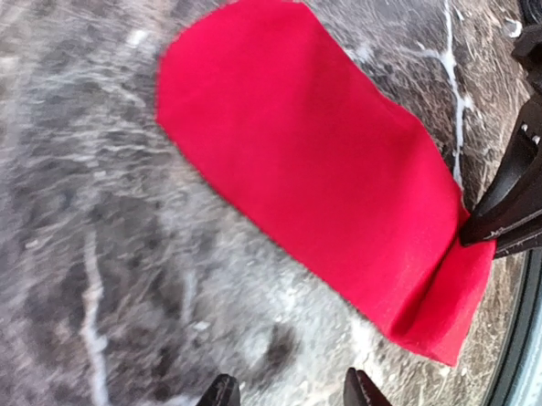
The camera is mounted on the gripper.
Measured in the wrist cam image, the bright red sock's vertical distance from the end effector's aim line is 6 cm up.
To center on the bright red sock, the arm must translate right.
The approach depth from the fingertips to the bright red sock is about 5 cm.
